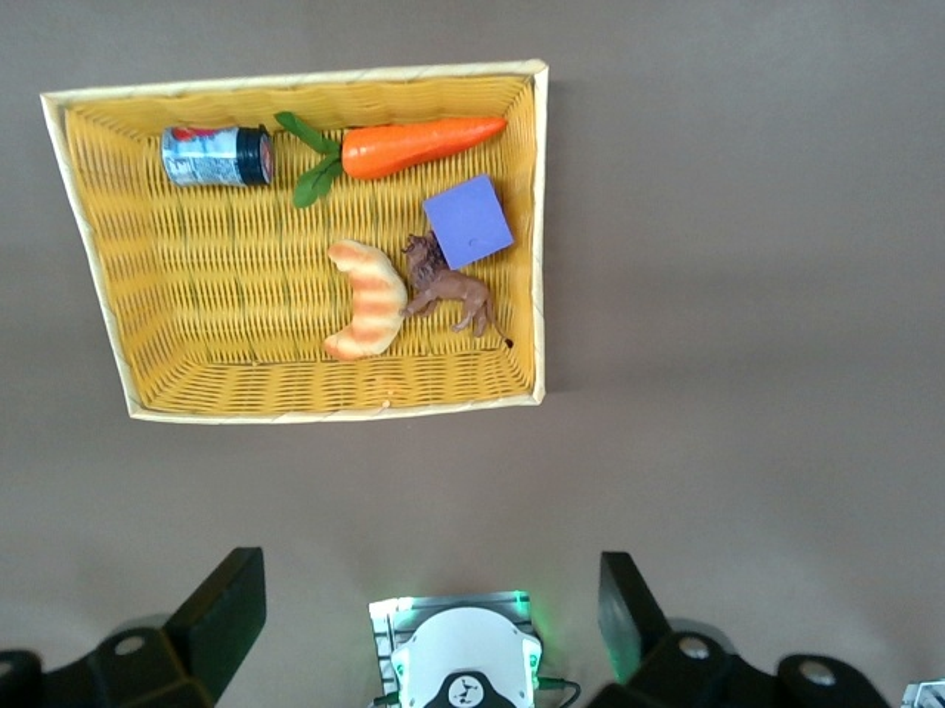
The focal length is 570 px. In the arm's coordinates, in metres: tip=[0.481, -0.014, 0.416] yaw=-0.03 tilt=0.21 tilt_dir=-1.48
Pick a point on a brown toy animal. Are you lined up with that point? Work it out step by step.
Brown toy animal: pixel (437, 283)
Spot straight below the gripper: (448, 290)
Gap right in the picture ≈ -0.009 m
Gap up in the picture ≈ 0.006 m
Picture right, in the arm's axes = (cos(yaw), sin(yaw)) = (cos(-0.03), sin(-0.03)) = (1.000, -0.030)
Picture up, in the arm's axes = (-sin(yaw), cos(yaw)) = (0.030, 1.000)
Move = gap right × picture right + gap up × picture up = -0.009 × (1.000, -0.030) + 0.006 × (0.030, 1.000) = (-0.009, 0.006) m
Goal = tip + move = (0.481, -0.014) + (-0.009, 0.006) = (0.472, -0.008) m
Distance to move = √((-0.009)² + 0.006²) = 0.011 m
Lined up (within 0.02 m)? 0.011 < 0.02, so yes
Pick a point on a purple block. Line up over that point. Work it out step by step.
Purple block: pixel (467, 217)
Spot straight below the gripper: (448, 290)
Gap right in the picture ≈ 0.018 m
Gap up in the picture ≈ 0.067 m
Picture right, in the arm's axes = (cos(yaw), sin(yaw)) = (cos(-0.03), sin(-0.03)) = (1.000, -0.030)
Picture up, in the arm's axes = (-sin(yaw), cos(yaw)) = (0.030, 1.000)
Move = gap right × picture right + gap up × picture up = 0.018 × (1.000, -0.030) + 0.067 × (0.030, 1.000) = (0.020, 0.066) m
Goal = tip + move = (0.481, -0.014) + (0.020, 0.066) = (0.501, 0.052) m
Distance to move = √(0.020² + 0.066²) = 0.069 m
Lined up before moving (within 0.02 m)? 0.069 ≥ 0.02, so no
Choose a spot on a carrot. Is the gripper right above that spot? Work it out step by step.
Carrot: pixel (372, 154)
Spot straight below the gripper: (448, 290)
Gap right in the picture ≈ -0.060 m
Gap up in the picture ≈ 0.118 m
Picture right, in the arm's axes = (cos(yaw), sin(yaw)) = (cos(-0.03), sin(-0.03)) = (1.000, -0.030)
Picture up, in the arm's axes = (-sin(yaw), cos(yaw)) = (0.030, 1.000)
Move = gap right × picture right + gap up × picture up = -0.060 × (1.000, -0.030) + 0.118 × (0.030, 1.000) = (-0.056, 0.120) m
Goal = tip + move = (0.481, -0.014) + (-0.056, 0.120) = (0.425, 0.106) m
Distance to move = √((-0.056)² + 0.120²) = 0.132 m
Lined up (within 0.02 m)? 0.132 ≥ 0.02, so no
